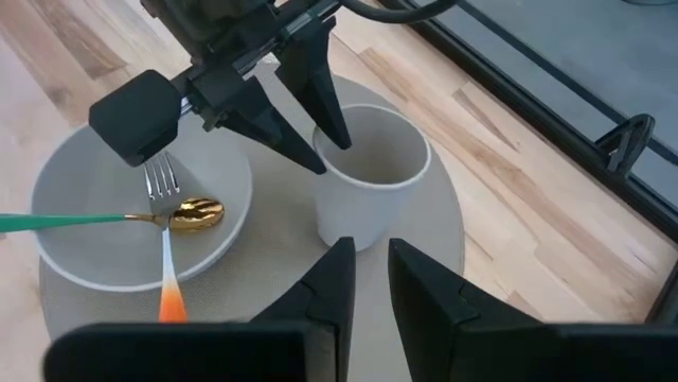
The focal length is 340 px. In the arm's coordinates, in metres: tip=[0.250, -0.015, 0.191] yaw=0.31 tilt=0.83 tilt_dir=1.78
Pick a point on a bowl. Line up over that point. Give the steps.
Bowl: at (74, 249)
Spot straight below the gripper: (327, 322)
Gap right in the picture ≈ -0.185 m
Gap up in the picture ≈ 0.039 m
Picture right, in the arm's axes = (cos(yaw), sin(yaw)) = (cos(0.31), sin(0.31)) = (0.952, 0.305)
Picture up, in the arm's axes = (-sin(yaw), cos(yaw)) = (-0.305, 0.952)
Move = gap right * picture right + gap up * picture up = -0.185 * (0.952, 0.305) + 0.039 * (-0.305, 0.952) = (-0.188, -0.019) m
Goal = tip + move = (0.250, -0.015) + (-0.188, -0.019) = (0.062, -0.034) m
Length of the move = sqrt((-0.188)^2 + (-0.019)^2) = 0.189 m
Lined up before moving (within 0.02 m)? 0.189 >= 0.02, so no
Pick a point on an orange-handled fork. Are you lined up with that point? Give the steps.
Orange-handled fork: at (164, 227)
Spot straight below the gripper: (327, 322)
Gap right in the picture ≈ -0.138 m
Gap up in the picture ≈ 0.070 m
Picture right, in the arm's axes = (cos(yaw), sin(yaw)) = (cos(0.31), sin(0.31)) = (0.952, 0.305)
Picture up, in the arm's axes = (-sin(yaw), cos(yaw)) = (-0.305, 0.952)
Move = gap right * picture right + gap up * picture up = -0.138 * (0.952, 0.305) + 0.070 * (-0.305, 0.952) = (-0.153, 0.025) m
Goal = tip + move = (0.250, -0.015) + (-0.153, 0.025) = (0.097, 0.010) m
Length of the move = sqrt((-0.153)^2 + 0.025^2) = 0.155 m
Lined up (within 0.02 m)? 0.155 >= 0.02, so no
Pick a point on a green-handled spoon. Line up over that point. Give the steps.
Green-handled spoon: at (196, 215)
Spot straight below the gripper: (327, 322)
Gap right in the picture ≈ -0.114 m
Gap up in the picture ≈ 0.081 m
Picture right, in the arm's axes = (cos(yaw), sin(yaw)) = (cos(0.31), sin(0.31)) = (0.952, 0.305)
Picture up, in the arm's axes = (-sin(yaw), cos(yaw)) = (-0.305, 0.952)
Move = gap right * picture right + gap up * picture up = -0.114 * (0.952, 0.305) + 0.081 * (-0.305, 0.952) = (-0.133, 0.042) m
Goal = tip + move = (0.250, -0.015) + (-0.133, 0.042) = (0.117, 0.027) m
Length of the move = sqrt((-0.133)^2 + 0.042^2) = 0.139 m
Lined up before moving (within 0.02 m)? 0.139 >= 0.02, so no
